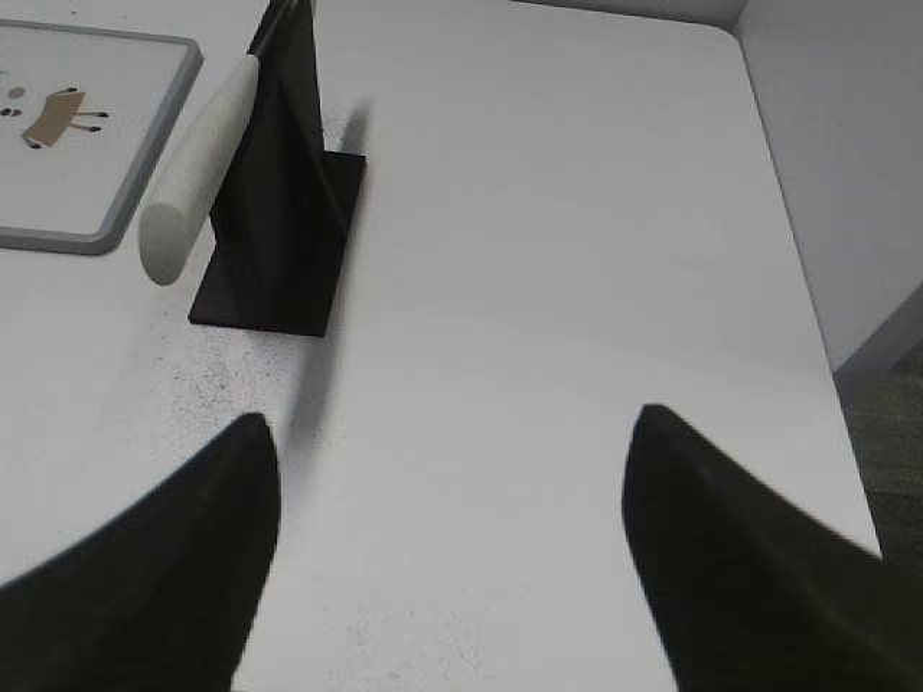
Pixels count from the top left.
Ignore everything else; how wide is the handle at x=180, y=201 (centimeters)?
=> About 2.1 centimeters.
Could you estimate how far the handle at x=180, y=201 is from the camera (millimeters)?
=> About 259 millimeters.
